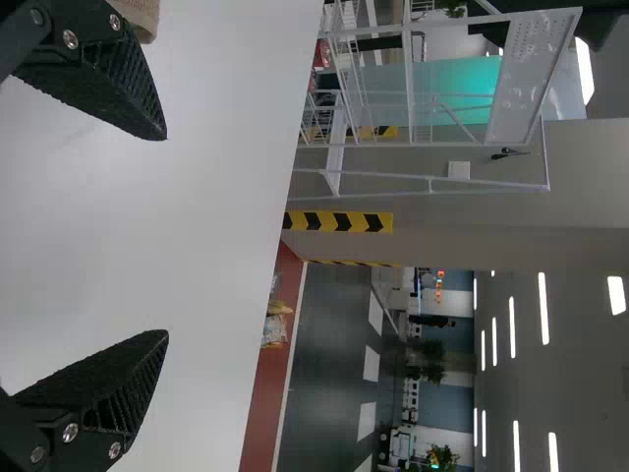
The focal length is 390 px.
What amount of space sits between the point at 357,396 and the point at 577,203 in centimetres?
473.1

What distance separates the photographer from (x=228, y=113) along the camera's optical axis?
18.11 inches

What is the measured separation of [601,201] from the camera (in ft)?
6.509

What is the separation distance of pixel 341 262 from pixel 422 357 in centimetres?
996.4

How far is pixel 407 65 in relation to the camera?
5.065 ft

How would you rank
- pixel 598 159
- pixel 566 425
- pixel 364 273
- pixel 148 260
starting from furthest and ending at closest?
pixel 364 273 → pixel 566 425 → pixel 598 159 → pixel 148 260

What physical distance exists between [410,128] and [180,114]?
1.624 m

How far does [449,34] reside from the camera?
707.2 cm

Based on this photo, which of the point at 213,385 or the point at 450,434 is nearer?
the point at 213,385

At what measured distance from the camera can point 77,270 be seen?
27.1 centimetres

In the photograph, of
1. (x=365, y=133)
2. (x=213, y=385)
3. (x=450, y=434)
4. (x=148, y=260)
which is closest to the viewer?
(x=148, y=260)

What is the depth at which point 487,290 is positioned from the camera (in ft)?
31.872

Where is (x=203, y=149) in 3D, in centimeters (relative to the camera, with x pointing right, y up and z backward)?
(-12.3, 9.0, -41.4)

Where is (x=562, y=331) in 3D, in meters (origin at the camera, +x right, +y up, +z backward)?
(3.233, -1.306, -5.091)

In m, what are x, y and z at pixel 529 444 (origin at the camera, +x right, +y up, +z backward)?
(3.460, -3.487, -6.309)

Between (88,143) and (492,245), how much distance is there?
2.385 metres

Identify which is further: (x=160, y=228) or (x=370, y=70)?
(x=370, y=70)

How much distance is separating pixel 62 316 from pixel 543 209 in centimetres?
225.6

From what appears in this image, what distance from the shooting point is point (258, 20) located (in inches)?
20.72

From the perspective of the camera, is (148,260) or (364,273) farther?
(364,273)

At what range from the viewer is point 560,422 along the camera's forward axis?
4995 mm

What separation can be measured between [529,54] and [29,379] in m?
1.624

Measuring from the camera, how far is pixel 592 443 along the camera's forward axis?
4048mm
